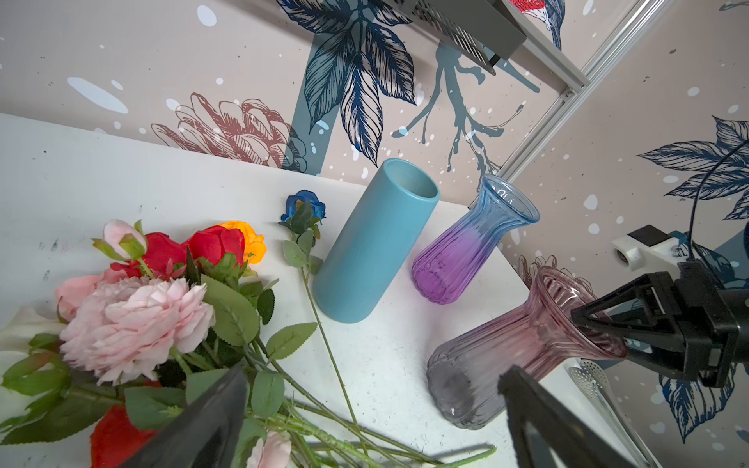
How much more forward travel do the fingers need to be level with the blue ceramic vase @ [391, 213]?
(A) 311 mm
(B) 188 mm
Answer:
B
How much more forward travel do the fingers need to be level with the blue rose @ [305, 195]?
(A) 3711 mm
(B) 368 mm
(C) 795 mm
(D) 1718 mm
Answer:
B
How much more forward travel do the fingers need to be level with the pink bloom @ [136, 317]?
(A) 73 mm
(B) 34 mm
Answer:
A
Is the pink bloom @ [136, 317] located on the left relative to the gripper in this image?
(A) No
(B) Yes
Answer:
B
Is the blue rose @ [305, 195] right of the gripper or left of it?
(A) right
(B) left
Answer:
B
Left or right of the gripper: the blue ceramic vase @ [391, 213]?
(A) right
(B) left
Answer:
A
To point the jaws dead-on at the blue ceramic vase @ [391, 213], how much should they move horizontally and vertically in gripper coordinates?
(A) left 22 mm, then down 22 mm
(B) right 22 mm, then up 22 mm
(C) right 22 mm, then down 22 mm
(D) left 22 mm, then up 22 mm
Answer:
C
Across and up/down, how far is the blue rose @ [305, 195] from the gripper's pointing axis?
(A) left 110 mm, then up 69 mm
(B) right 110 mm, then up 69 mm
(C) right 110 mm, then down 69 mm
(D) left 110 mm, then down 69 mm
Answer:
D
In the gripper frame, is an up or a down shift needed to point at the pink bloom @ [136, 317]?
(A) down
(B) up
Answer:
A
